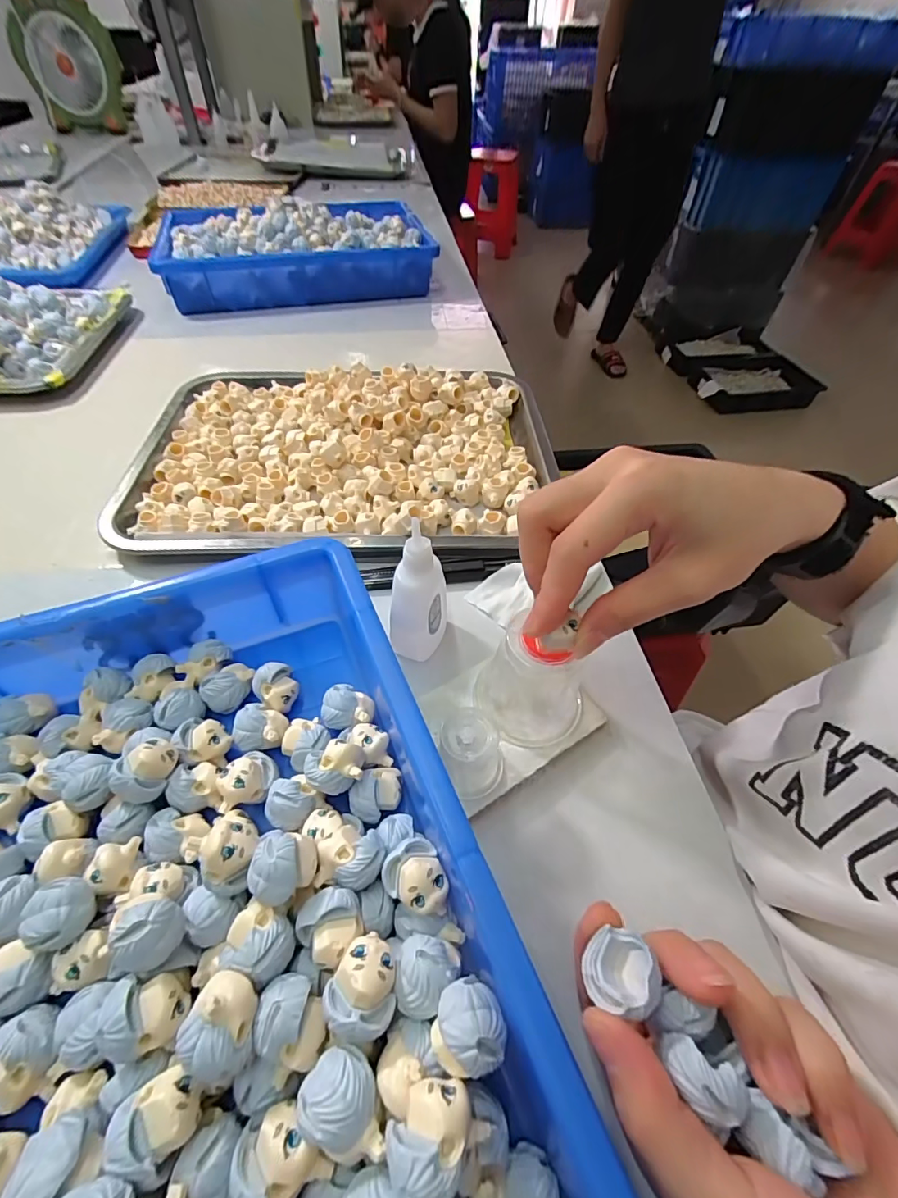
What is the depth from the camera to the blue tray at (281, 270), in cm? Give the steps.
Opposite edges: (148, 264), (439, 251)
Actual size across the line of sight ≈ 43.2 cm
Size in pixels = √((439 - 148)² + (264 - 251)²) = 291 px
Focal length ≈ 480 px
Distance = focal length × actual size / size in pixels = 480 × 43.2 / 291 = 71.3 cm
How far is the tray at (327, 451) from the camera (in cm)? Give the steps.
Opposite edges: (127, 468), (556, 468)
Actual size across the line of sight ≈ 37.8 cm
Size in pixels = 556 - 127 = 429 px
Distance = focal length × actual size / size in pixels = 480 × 37.8 / 429 = 42.3 cm
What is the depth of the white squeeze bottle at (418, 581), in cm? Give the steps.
Opposite edges: (418, 518), (417, 662)
Actual size across the line of sight ≈ 8.1 cm
Size in pixels = √((418 - 417)² + (662 - 518)²) = 144 px
Distance = focal length × actual size / size in pixels = 480 × 8.1 / 144 = 27.0 cm
